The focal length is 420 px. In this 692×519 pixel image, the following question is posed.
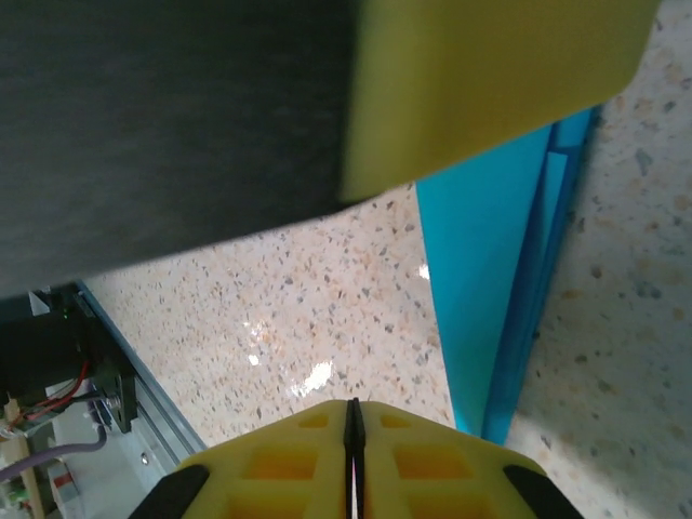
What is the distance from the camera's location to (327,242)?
0.132 m

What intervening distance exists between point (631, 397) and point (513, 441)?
3.0 cm

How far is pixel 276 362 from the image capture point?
168 mm

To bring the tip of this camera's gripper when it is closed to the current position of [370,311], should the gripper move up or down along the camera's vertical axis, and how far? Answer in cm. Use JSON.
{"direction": "up", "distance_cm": 2.0}

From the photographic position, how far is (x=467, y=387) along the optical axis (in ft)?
0.333

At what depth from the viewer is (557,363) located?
89mm

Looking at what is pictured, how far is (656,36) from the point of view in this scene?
0.067m

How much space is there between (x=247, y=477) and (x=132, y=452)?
363 mm

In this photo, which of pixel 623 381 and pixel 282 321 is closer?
pixel 623 381

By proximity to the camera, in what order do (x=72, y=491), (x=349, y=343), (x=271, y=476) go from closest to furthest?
(x=271, y=476) → (x=349, y=343) → (x=72, y=491)

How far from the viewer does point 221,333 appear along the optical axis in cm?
19.7

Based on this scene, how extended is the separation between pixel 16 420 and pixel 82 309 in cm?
9.5

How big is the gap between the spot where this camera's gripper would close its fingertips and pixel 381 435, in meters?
0.023

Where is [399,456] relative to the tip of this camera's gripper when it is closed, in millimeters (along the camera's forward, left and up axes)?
(-24, -7, 3)

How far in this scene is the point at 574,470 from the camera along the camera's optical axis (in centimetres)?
9.1

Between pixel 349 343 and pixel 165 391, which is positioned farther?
pixel 165 391

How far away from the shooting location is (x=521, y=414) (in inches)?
3.82

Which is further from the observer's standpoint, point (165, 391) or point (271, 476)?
point (165, 391)

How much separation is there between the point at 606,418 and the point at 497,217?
0.046 meters

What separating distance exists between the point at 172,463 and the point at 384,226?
0.267 meters

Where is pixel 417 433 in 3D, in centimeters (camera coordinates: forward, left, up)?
(7.2, -1.2, -2.9)

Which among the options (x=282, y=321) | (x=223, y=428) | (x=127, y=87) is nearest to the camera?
(x=127, y=87)

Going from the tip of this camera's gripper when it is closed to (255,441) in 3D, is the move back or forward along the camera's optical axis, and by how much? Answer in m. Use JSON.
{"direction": "back", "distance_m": 0.023}

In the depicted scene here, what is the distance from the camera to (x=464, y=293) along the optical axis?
0.097m

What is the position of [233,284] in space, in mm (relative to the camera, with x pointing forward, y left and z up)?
(180, 49, -9)

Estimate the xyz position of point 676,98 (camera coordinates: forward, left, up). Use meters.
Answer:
(0.067, -0.052, 0.026)
